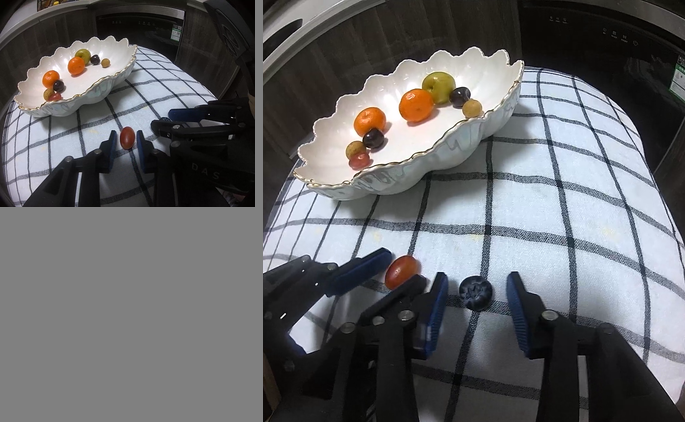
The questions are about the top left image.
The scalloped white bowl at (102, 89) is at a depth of 10.6 centimeters.
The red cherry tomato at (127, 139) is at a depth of 11.1 centimeters.
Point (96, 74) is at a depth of 20.6 centimeters.
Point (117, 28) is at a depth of 46.4 centimeters.
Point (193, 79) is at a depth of 20.5 centimeters.
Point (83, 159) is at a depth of 6.8 centimeters.
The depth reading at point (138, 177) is 9.3 centimeters.
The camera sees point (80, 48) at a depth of 24.4 centimeters.
